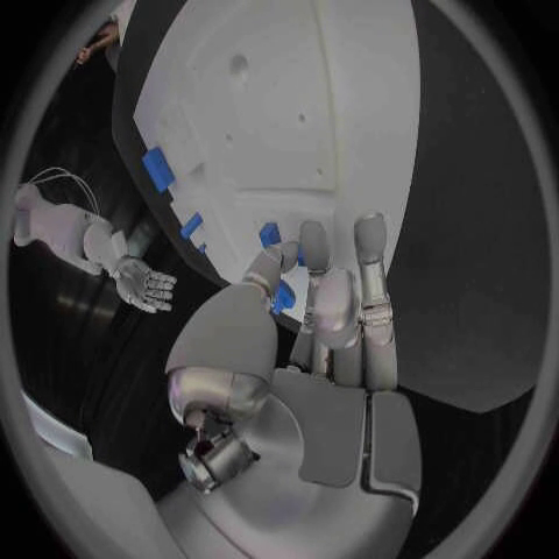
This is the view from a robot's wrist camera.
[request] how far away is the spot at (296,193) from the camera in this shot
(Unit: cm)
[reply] around 12.2 cm
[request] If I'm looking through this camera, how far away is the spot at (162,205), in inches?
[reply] around 14.5 in
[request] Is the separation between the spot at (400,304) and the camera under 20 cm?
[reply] yes
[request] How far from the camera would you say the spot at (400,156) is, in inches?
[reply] around 2.5 in
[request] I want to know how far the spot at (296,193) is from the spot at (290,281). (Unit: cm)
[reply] around 11.4 cm
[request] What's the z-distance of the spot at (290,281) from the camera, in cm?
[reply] around 22.0 cm
